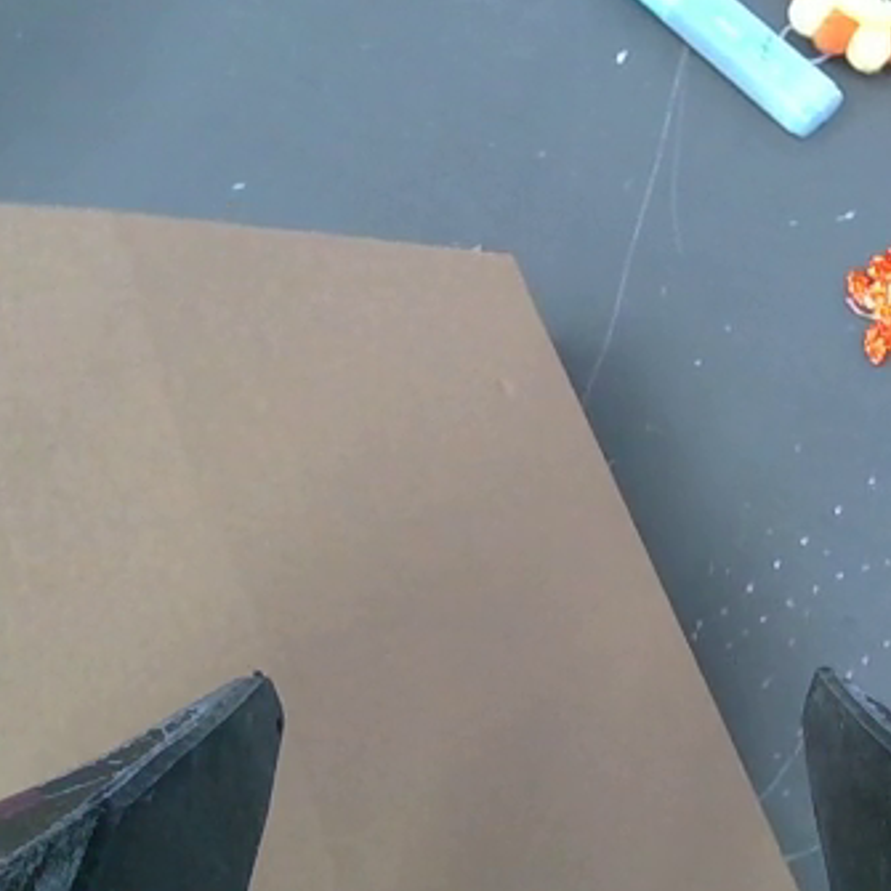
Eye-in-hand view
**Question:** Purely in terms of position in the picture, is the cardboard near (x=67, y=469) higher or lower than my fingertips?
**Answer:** Higher

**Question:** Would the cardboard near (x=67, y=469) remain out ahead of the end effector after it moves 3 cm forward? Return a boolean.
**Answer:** True

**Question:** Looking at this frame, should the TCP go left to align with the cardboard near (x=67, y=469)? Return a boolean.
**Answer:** True

